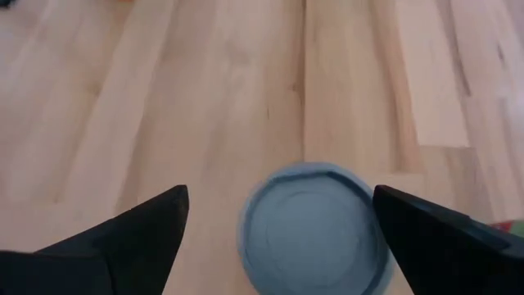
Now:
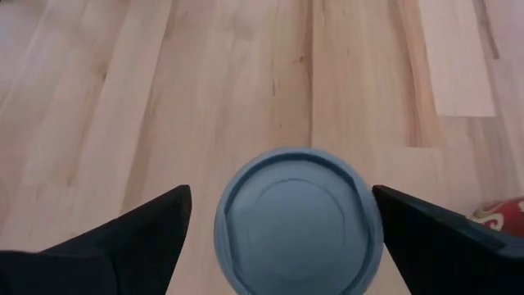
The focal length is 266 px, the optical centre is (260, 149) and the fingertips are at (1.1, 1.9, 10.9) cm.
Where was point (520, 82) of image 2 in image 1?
[489, 118]
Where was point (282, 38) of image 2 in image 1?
[276, 67]
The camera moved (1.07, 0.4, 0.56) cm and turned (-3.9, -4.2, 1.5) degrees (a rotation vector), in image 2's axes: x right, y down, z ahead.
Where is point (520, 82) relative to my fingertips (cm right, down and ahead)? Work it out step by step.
Same point in image 1: (489, 118)
Lens distortion: small
Corrected for the turn = (489, 118) rotated by (3.9, 4.2, -1.5) degrees = (527, 90)
Disparity in y = 90 - 82 = 8 px, too small to triangulate
Depth by eye ≈ 20.3 cm
Right of the camera ≈ 20.0 cm
Down from the camera ≈ -5.2 cm
Offset = (right, down, depth) - fingertips = (20.0, -5.2, 20.3) - (1.1, 1.9, 10.9) = (18.9, -7.1, 9.4) cm
Between the fingers? no
